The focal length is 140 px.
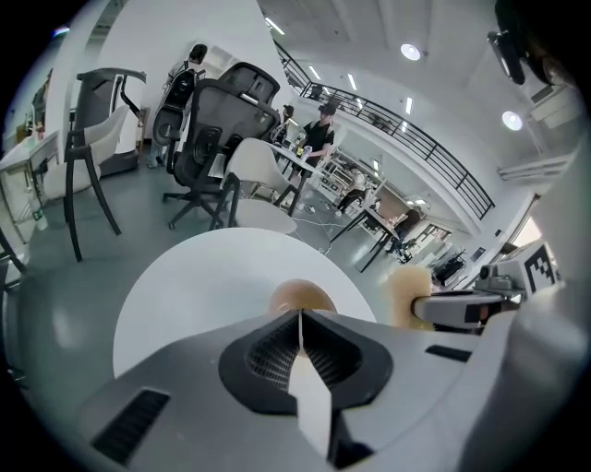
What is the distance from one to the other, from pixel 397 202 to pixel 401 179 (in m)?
0.763

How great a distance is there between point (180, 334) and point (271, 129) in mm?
1061

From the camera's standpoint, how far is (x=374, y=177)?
12.484 feet

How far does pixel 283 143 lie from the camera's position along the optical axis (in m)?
2.438

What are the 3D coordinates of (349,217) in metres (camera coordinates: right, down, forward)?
(1.552, -0.657, 3.945)

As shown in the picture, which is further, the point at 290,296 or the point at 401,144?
the point at 401,144

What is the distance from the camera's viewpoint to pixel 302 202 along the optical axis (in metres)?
2.775

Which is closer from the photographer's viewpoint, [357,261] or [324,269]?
[324,269]

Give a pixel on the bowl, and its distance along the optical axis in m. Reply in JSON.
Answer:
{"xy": [301, 297], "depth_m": 0.214}

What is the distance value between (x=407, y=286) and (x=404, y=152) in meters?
4.636

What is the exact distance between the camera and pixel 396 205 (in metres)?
3.978

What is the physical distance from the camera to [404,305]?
0.408ft

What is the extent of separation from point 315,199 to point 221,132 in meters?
2.951

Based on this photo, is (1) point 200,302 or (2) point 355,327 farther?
(1) point 200,302

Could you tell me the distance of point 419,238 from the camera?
393.0 centimetres

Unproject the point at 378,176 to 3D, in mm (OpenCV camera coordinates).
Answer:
(2628, -2041, 3926)

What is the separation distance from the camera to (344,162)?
13.129 ft

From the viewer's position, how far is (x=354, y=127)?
337.0cm
